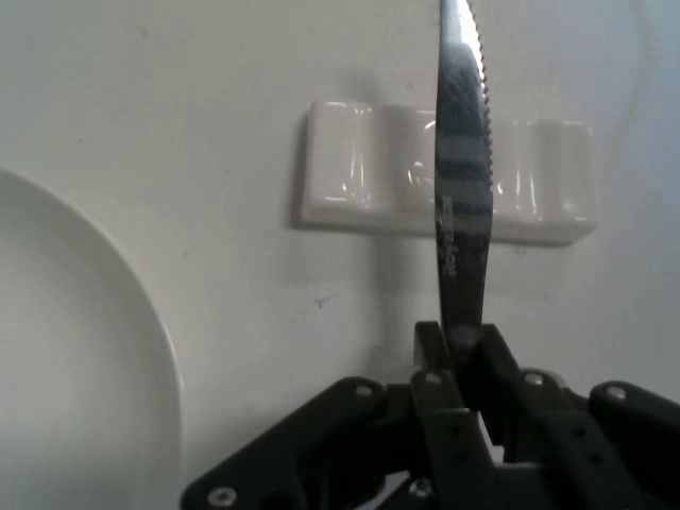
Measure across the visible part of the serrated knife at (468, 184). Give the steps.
Actual size ≈ 1.5 cm
Endpoints: (435, 184), (492, 184)
Apparent size = 492 - 435 = 57 px
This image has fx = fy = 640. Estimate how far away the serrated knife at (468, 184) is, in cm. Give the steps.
Depth = focal length * actual size / apparent size = 640 * 1.5 / 57 = 16.8 cm
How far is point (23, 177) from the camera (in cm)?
20.4
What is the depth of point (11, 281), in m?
0.211
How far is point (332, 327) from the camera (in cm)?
22.7
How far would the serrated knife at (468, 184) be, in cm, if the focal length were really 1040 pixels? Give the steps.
Depth = focal length * actual size / apparent size = 1040 * 1.5 / 57 = 27.4 cm
